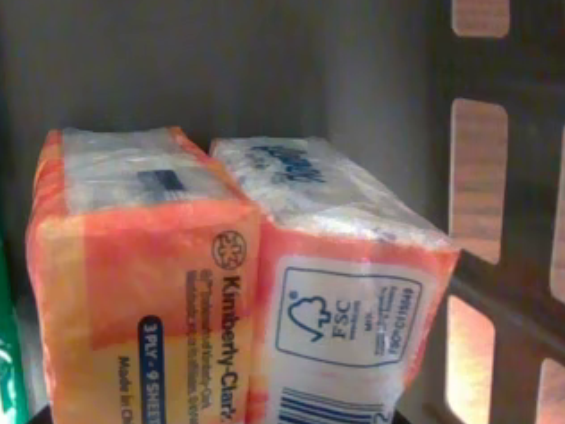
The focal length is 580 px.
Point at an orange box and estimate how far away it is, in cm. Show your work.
Position in the image: (145, 219)
Edge pixels: (42, 329), (251, 329)
Size in pixels = 251 - 42 = 209 px
Physical size ≈ 2.3 cm
Distance = focal length * physical size / size in pixels = 580 * 2.3 / 209 = 6.4 cm
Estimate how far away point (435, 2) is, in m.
0.100
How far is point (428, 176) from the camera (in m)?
0.109
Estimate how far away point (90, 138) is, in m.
0.097
